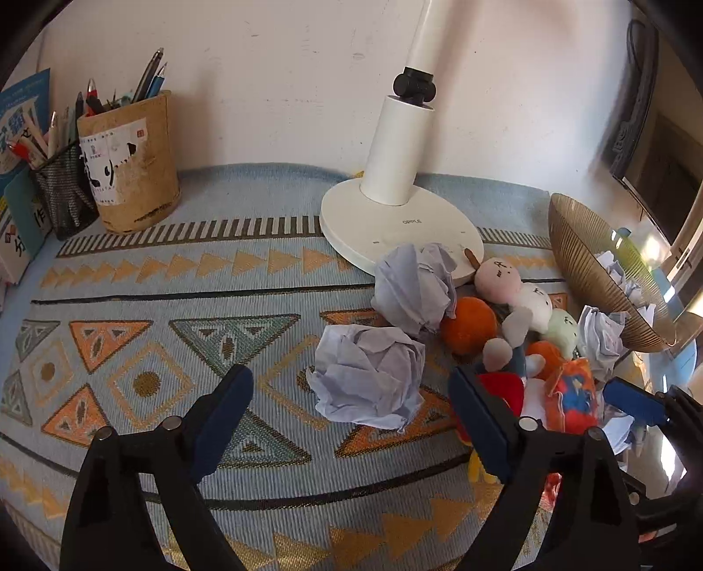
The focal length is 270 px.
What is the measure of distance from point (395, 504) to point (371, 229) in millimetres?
193

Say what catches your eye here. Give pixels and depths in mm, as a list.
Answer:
- mat (144,308): 147 mm
- paper ball (368,379): 104 mm

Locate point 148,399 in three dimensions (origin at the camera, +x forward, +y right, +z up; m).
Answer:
(0.111, -0.111, -0.059)

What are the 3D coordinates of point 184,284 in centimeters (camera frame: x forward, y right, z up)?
(16.7, -11.6, 0.6)

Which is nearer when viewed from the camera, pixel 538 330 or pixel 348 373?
pixel 348 373

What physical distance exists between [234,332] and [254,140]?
21.2cm

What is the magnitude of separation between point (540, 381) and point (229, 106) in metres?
0.344

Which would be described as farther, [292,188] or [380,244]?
[292,188]

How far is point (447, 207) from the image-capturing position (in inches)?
10.55

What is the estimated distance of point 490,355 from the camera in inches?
4.77

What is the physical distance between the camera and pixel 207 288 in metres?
0.168

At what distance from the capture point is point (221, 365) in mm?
136

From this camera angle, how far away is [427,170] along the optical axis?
0.313 m

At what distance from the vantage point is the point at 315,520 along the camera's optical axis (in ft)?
0.302

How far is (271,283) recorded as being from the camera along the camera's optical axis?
7.15 inches

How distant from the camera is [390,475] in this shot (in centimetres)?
11.2

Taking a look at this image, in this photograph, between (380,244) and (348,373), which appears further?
(380,244)

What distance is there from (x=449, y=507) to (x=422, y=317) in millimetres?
109
